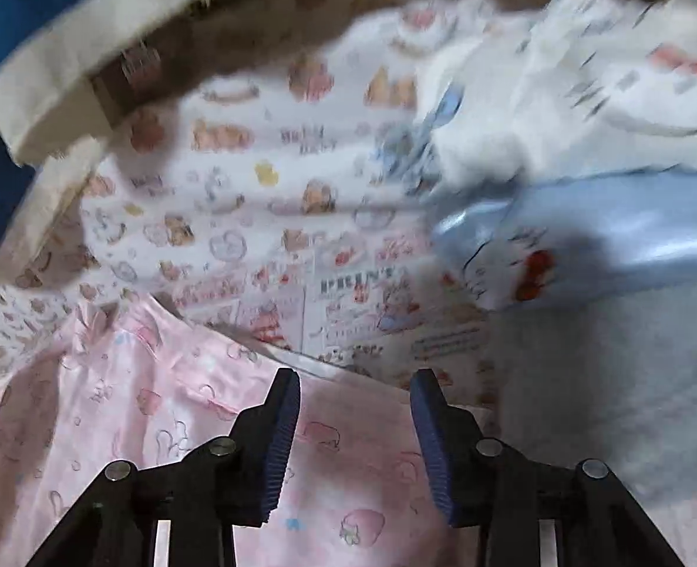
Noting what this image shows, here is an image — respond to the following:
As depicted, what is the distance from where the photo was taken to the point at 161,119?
204 mm

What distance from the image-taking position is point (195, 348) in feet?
0.76

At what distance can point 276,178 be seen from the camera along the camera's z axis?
0.786 ft

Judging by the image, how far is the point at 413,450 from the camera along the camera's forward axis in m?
0.15

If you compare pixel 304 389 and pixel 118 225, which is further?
pixel 118 225

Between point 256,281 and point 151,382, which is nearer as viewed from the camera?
point 151,382

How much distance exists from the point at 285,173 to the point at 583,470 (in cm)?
23.3

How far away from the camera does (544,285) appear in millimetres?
104

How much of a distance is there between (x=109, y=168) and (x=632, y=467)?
337 mm

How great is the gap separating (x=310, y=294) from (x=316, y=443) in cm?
10.5

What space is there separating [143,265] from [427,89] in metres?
0.29

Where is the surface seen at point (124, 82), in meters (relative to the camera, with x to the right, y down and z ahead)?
(-0.169, -0.151, 0.202)

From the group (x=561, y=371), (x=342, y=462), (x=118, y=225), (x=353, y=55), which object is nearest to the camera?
(x=561, y=371)

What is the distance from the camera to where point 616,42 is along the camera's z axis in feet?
0.22

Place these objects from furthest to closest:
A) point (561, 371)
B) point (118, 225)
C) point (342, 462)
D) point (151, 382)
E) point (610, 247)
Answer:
point (118, 225), point (151, 382), point (342, 462), point (561, 371), point (610, 247)

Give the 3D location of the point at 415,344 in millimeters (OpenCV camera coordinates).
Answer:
(37, 33, 193)

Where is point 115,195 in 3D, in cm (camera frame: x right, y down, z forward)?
(-18.6, -7.0, 24.0)

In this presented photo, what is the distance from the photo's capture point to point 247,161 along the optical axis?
0.23 m

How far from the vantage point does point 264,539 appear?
0.13 meters

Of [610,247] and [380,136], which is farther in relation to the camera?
[380,136]

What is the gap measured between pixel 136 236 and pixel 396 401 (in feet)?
0.84

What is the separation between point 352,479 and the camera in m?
0.14

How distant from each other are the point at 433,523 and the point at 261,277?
20.5 cm
